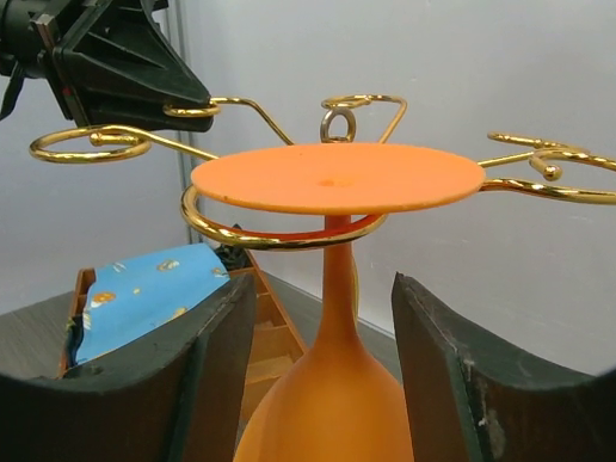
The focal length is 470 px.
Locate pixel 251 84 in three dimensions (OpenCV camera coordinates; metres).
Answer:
(-0.089, -0.232, 0.743)

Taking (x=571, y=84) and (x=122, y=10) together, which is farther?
(x=571, y=84)

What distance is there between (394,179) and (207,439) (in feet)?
0.234

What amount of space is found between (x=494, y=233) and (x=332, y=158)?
42.8 cm

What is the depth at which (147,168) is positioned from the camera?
86.1 cm

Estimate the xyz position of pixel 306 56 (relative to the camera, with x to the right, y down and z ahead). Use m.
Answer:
(-0.002, -0.241, 0.647)

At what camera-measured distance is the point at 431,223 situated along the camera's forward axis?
1.877 feet

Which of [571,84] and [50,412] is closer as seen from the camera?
[50,412]

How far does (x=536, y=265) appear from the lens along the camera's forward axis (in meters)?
0.490

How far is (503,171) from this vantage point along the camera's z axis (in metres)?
0.491

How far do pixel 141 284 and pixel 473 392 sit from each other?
24.44 inches

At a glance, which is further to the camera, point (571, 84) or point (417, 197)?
point (571, 84)

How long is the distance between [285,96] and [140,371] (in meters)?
0.659

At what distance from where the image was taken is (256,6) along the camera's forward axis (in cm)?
69.0

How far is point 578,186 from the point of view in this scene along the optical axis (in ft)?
1.442

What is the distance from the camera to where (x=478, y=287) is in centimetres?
54.7

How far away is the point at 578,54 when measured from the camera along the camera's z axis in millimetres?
411

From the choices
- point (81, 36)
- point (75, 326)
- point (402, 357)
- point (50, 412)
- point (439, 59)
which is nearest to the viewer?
point (50, 412)

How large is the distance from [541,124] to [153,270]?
1.743ft

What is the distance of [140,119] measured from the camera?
301 millimetres

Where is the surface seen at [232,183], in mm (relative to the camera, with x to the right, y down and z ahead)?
(-18, -11, 113)

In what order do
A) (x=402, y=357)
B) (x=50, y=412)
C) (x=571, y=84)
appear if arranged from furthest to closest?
(x=571, y=84)
(x=402, y=357)
(x=50, y=412)

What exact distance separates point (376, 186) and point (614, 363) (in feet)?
1.570
